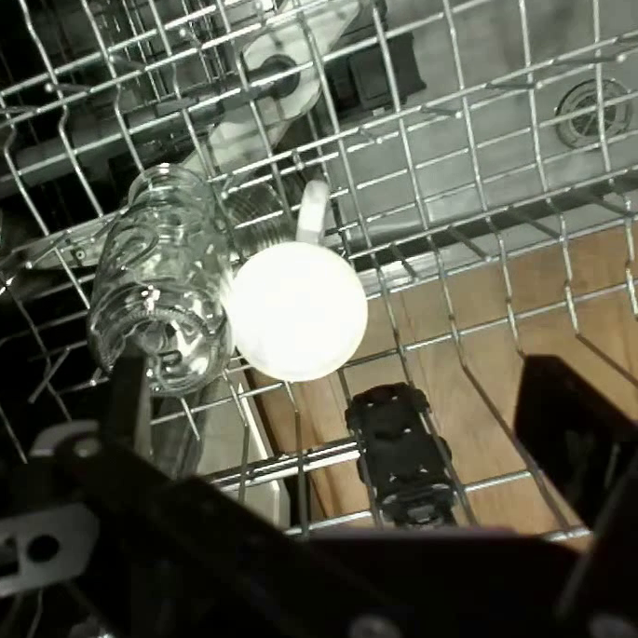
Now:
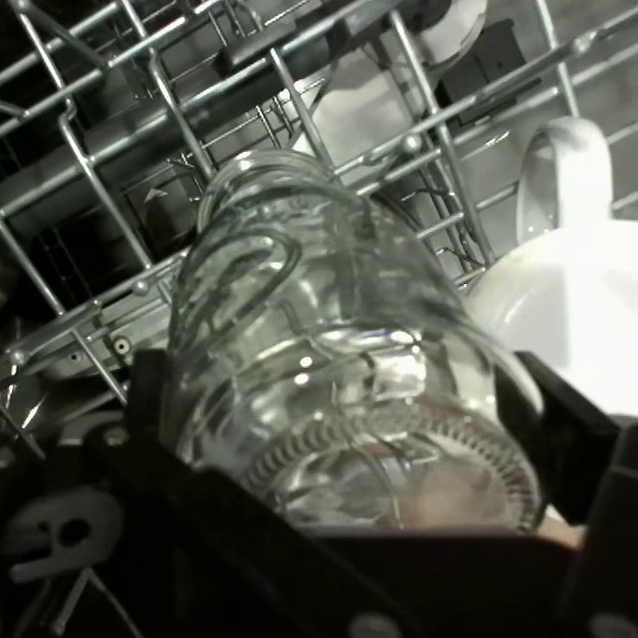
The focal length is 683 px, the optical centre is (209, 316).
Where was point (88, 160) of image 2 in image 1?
[73, 152]
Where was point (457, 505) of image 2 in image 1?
[198, 350]
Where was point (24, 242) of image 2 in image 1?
[30, 190]
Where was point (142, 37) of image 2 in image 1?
[113, 78]
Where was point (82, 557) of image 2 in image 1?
on the gripper
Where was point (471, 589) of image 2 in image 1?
on the gripper
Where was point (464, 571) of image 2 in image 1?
on the gripper
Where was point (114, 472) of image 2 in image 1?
on the gripper
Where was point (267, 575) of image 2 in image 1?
on the gripper
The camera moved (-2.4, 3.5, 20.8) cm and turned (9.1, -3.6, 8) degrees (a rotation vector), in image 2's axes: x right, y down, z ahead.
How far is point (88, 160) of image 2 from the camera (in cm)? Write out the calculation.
Match in image 1: (73, 152)
Lens distortion: small
With the camera's turn undone = (73, 152) rotated by (-9.1, 3.6, -8) degrees = (106, 281)
Disparity in y = 281 - 160 = 121 px
Pixels from centre = 281 - 316 = -35 px
Depth = (focal length * move down - pixels from centre * move ahead) / disparity = (683 * 3.5 - (-35) * 20.8) / 121 = (2390.5 - (-728)) / 121 = 3118.5 / 121 = 25.8 cm
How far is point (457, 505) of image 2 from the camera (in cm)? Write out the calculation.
Match in image 1: (198, 350)
Lens distortion: small
With the camera's turn undone = (198, 350) rotated by (-9.1, 3.6, -8) degrees = (254, 459)
Disparity in x = 254 - 457 = -203 px
Pixels from centre = 254 - 209 = 45 px
Depth = (focal length * move right - pixels from centre * move ahead) / disparity = (683 * (-2.4) - 45 * 20.8) / (-203) = (-1639.2 - 936) / (-203) = -2575.2 / (-203) = 12.7 cm
